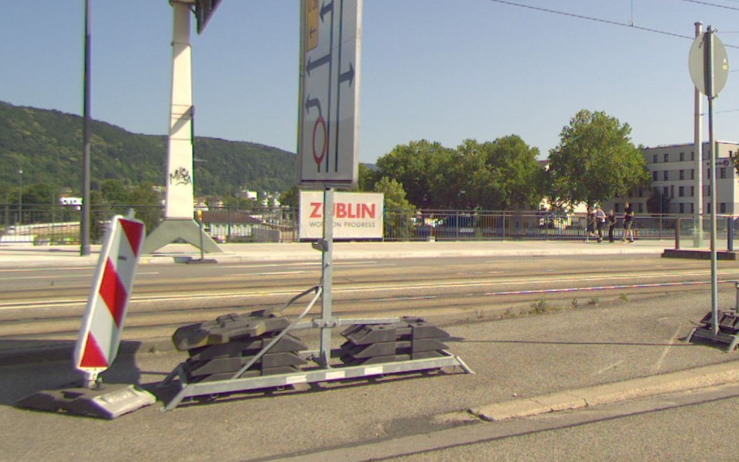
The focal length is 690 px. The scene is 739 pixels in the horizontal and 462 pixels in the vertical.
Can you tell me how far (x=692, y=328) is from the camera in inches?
262

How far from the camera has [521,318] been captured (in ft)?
25.2

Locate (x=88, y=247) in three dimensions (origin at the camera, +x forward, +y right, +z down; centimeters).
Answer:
(2205, -803, 43)

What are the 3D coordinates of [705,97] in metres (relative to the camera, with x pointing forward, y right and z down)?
(6.34, 3.29, -1.26)

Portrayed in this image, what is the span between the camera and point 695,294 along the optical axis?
9096 mm

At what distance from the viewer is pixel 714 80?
20.7ft

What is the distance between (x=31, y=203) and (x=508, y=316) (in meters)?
21.1

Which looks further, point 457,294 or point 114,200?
point 114,200

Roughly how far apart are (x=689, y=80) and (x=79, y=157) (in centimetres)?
1841

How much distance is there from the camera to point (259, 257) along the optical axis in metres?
21.0

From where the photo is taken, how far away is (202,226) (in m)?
22.2

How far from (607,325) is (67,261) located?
619 inches

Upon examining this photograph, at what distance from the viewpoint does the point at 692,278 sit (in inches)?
440

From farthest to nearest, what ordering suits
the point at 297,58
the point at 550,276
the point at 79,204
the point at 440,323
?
the point at 79,204 → the point at 550,276 → the point at 440,323 → the point at 297,58

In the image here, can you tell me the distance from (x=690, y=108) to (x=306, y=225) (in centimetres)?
1743

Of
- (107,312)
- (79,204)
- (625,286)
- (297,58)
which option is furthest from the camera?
(79,204)

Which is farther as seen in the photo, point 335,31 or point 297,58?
point 297,58

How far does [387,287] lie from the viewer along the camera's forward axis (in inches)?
391

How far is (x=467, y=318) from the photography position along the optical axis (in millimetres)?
7721

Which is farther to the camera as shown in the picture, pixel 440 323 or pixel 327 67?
pixel 440 323

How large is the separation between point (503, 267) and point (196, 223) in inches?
457

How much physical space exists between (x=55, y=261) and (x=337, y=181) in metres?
15.8

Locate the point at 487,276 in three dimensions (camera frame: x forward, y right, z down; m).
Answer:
(11.30, 1.95, 0.72)
